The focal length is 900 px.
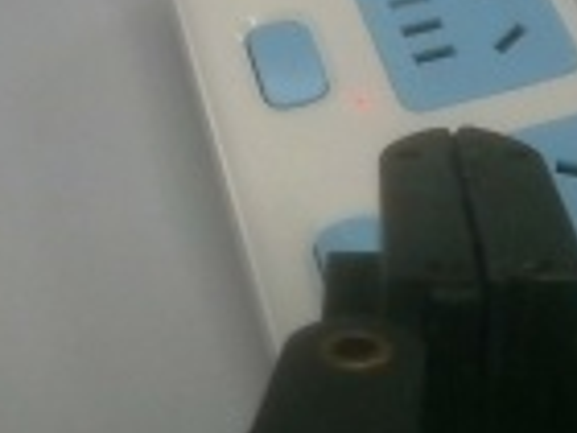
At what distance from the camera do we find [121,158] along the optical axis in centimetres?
18.1

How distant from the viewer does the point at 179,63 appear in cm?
19.1

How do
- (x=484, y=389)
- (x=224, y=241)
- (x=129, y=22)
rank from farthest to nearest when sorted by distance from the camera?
(x=129, y=22) → (x=224, y=241) → (x=484, y=389)

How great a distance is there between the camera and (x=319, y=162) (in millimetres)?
146

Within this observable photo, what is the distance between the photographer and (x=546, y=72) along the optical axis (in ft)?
0.494

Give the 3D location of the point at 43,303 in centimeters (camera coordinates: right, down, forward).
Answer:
(-4.4, 1.5, 16.8)

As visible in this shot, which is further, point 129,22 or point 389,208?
point 129,22

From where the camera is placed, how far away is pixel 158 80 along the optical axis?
7.45 inches

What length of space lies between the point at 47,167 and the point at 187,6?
4.4 centimetres

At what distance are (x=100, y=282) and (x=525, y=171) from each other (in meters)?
0.095

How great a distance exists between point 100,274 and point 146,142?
29 millimetres

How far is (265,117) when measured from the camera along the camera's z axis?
0.494ft

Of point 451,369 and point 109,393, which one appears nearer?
point 451,369

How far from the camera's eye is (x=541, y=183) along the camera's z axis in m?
0.093

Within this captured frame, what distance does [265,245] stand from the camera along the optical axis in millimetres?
141

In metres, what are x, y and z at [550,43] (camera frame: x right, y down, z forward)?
(0.047, -0.031, 0.154)

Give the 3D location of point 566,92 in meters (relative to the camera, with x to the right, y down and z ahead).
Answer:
(0.048, -0.021, 0.149)

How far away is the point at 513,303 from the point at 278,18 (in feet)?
0.310

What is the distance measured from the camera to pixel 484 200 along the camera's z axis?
91 millimetres

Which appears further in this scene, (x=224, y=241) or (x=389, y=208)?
(x=224, y=241)

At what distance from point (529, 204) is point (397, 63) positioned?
0.069 metres

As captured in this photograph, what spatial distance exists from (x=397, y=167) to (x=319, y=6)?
6.6cm

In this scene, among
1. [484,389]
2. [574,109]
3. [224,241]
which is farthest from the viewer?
[224,241]
